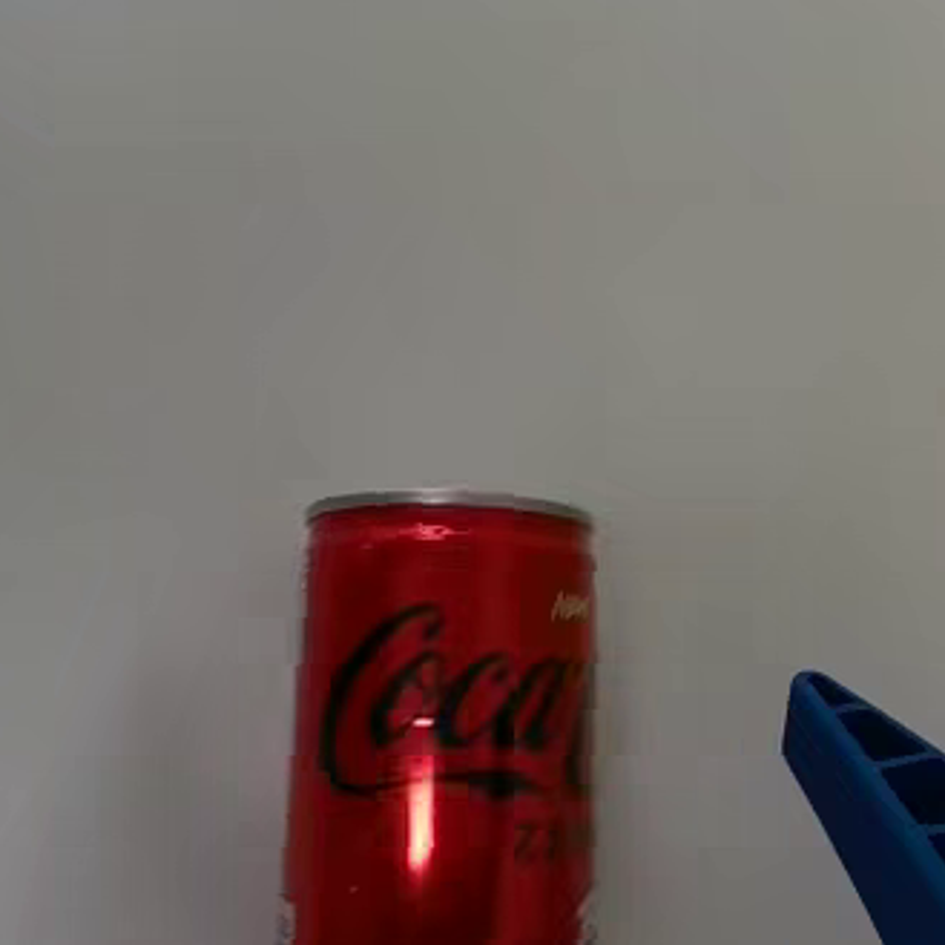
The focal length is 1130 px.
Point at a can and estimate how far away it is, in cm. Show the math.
Position in the image: (440, 848)
Opposite edges: (286, 843), (590, 851)
Span in the image = √((590 − 286)² + (851 − 843)²) = 304 px
True span ≈ 4.8 cm
Distance = focal length × true span / span in the image = 1130 × 4.8 / 304 = 17.8 cm
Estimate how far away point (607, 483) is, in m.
0.240
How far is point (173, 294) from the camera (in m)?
0.240
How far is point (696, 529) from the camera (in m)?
0.239
